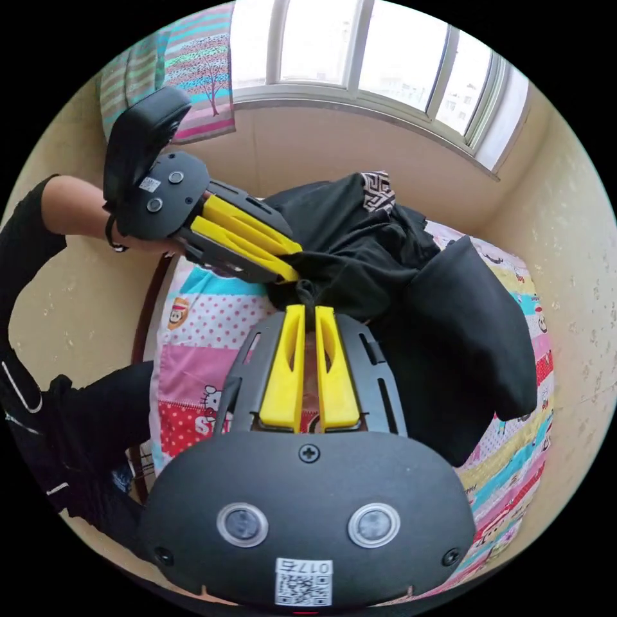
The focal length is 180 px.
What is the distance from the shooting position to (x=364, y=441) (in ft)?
0.151

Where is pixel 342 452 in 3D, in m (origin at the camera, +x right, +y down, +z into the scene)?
(0.010, 0.041, 0.044)

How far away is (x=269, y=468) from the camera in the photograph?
40mm

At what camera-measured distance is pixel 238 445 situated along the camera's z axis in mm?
45

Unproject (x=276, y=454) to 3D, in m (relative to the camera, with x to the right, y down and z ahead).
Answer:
(-0.009, 0.041, 0.043)

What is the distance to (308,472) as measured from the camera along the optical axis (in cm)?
3.9

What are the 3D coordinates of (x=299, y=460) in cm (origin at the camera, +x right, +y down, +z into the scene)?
(-0.2, 4.2, 4.2)

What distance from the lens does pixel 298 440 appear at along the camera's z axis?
0.047m

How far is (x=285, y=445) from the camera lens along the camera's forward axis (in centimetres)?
4.6

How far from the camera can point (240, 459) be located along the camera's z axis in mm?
41

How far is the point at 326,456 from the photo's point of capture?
0.043 meters

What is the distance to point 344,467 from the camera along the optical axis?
0.131ft
